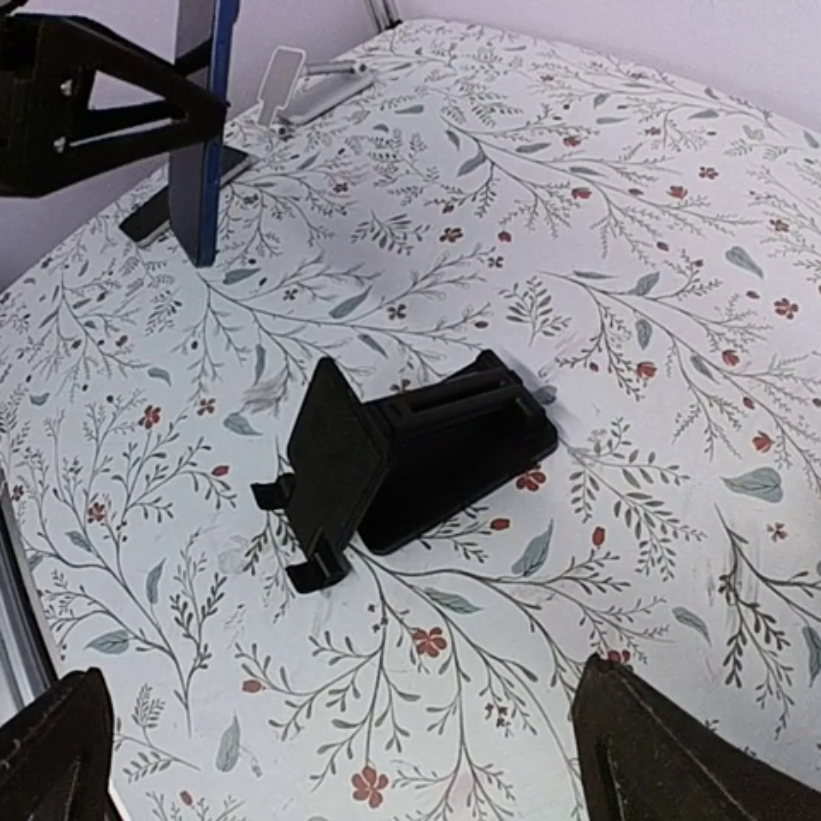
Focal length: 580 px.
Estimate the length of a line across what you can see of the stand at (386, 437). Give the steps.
Actual size ≈ 14.8 cm
Opposite edges: (268, 509), (504, 367)
Size in pixels = √((504 − 268)² + (509 − 367)²) = 275 px
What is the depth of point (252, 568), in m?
0.304
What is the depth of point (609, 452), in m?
0.275
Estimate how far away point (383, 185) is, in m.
0.460
